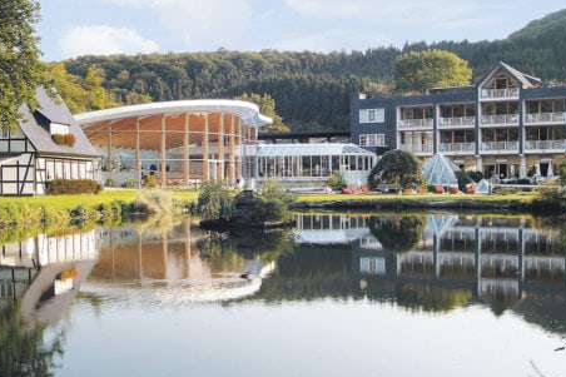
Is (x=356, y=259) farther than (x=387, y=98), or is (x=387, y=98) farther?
(x=387, y=98)

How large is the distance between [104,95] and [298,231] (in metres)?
46.5

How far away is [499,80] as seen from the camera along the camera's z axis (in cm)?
5100

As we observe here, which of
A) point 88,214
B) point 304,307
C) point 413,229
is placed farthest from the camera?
point 88,214

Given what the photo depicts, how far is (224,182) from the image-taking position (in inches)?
1037

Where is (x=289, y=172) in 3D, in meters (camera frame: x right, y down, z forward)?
(0.47, -1.13, 50.96)

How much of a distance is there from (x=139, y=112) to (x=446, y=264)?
1203 inches

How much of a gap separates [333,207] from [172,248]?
16.6 meters

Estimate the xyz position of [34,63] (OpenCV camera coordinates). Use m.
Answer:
(-7.95, -4.00, 23.09)

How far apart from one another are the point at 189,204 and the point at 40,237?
1214 cm

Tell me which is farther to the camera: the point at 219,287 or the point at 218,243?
the point at 218,243

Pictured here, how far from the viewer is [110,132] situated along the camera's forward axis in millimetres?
44936

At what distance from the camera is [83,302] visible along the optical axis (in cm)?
1087

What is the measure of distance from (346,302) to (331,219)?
1696 centimetres

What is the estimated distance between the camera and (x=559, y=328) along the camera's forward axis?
9049mm

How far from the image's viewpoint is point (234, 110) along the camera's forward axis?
149 ft

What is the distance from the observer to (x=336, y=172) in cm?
4685

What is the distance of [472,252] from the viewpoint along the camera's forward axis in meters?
17.2

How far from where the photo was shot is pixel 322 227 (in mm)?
24513

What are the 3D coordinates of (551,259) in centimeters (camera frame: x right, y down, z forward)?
(568, 151, 1551)

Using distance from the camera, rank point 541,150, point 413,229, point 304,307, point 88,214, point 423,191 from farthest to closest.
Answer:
1. point 541,150
2. point 423,191
3. point 88,214
4. point 413,229
5. point 304,307

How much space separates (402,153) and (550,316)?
97.4 feet

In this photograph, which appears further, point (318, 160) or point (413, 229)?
point (318, 160)
